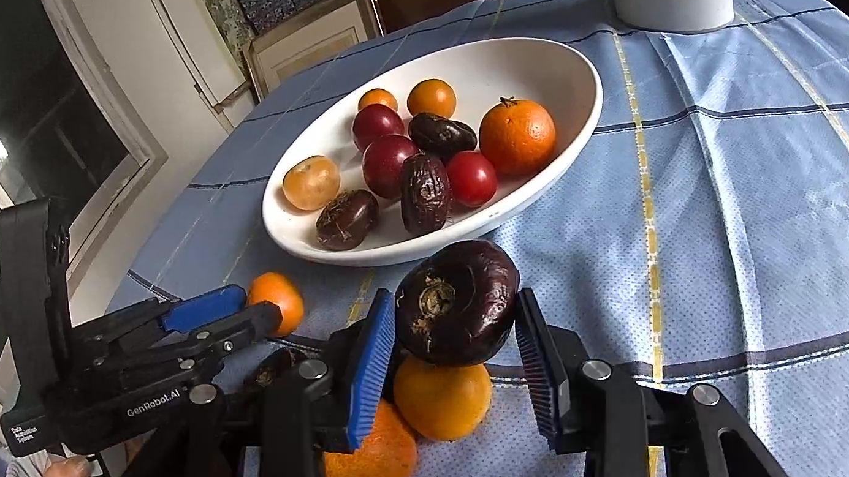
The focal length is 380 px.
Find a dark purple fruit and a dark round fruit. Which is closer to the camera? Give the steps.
Dark purple fruit: at (455, 299), depth ≈ 12.1 cm
Dark round fruit: at (384, 158), depth ≈ 22.3 cm
Depths: 12.1 < 22.3
Closer: dark purple fruit
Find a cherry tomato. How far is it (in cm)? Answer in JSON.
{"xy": [472, 177], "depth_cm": 19.9}
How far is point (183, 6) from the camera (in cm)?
104.8
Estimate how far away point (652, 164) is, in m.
0.199
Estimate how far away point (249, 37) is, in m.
1.376
